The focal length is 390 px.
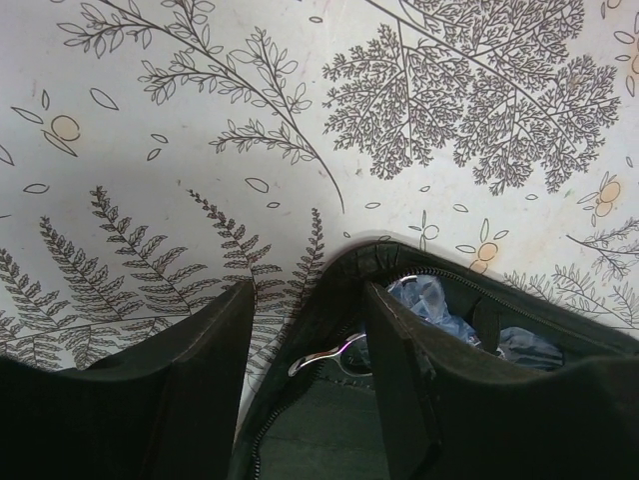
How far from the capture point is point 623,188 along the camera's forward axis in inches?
6.74

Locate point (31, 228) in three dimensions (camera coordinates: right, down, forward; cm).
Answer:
(-8.9, -0.5, 12.3)

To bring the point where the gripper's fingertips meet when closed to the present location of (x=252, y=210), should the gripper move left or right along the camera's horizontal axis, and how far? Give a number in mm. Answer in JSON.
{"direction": "left", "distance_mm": 19}

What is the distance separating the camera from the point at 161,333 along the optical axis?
3.63 inches

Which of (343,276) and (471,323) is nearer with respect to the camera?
(343,276)

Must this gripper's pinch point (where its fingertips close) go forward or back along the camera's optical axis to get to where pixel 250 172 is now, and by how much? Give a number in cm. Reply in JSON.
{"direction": "back", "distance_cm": 1.9}

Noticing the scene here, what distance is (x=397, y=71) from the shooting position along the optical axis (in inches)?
5.00

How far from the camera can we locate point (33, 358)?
0.143 metres

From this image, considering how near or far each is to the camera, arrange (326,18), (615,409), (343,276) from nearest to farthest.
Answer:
(615,409) < (326,18) < (343,276)

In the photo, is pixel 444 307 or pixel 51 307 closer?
pixel 51 307

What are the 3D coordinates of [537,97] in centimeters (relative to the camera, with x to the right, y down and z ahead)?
(8.3, -5.4, 14.3)

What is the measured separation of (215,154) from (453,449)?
103mm

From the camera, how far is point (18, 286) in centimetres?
13.0

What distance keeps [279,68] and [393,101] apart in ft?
0.131

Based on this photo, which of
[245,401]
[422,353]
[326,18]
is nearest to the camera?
[422,353]

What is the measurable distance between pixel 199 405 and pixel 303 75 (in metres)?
0.097

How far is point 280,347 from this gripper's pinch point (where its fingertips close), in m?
0.034

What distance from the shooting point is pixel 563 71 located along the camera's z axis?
0.140 meters

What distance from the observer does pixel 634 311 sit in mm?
213

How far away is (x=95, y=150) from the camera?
0.384ft

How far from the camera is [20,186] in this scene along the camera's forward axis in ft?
0.383

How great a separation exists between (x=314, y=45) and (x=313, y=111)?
0.019m

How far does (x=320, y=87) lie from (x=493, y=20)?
0.062 metres

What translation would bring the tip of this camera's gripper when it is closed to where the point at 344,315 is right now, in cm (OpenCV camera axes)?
(1.5, 1.2, 1.3)

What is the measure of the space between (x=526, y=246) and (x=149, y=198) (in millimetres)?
157

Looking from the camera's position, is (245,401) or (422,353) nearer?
(422,353)

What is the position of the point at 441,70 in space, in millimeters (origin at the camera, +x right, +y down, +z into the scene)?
(44, -58, 130)
